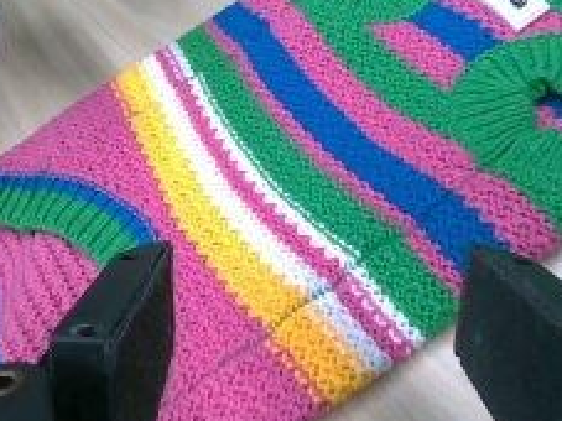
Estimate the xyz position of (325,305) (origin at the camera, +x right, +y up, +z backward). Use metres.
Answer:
(0.013, -0.027, -0.154)

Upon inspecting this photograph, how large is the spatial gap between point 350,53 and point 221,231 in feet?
0.27

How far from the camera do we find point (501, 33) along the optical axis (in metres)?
0.19

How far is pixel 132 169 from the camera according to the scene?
0.660ft

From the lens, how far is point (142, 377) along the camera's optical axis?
7.8 cm

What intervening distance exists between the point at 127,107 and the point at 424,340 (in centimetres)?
14.6

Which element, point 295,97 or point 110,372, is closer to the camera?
point 110,372

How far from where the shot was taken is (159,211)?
0.614 ft

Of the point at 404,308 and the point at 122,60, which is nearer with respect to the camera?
the point at 404,308

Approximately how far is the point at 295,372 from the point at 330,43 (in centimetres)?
12.1

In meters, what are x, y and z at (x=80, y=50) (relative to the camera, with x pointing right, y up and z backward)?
(-0.096, 0.076, -0.258)

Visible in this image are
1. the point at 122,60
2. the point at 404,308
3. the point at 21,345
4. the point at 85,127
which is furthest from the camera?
the point at 122,60

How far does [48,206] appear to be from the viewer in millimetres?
199

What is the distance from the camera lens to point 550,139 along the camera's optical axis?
6.43 inches

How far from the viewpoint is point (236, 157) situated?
191 mm

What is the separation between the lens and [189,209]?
0.18 meters

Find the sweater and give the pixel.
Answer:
[323,177]

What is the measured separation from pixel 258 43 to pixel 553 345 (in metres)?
0.17
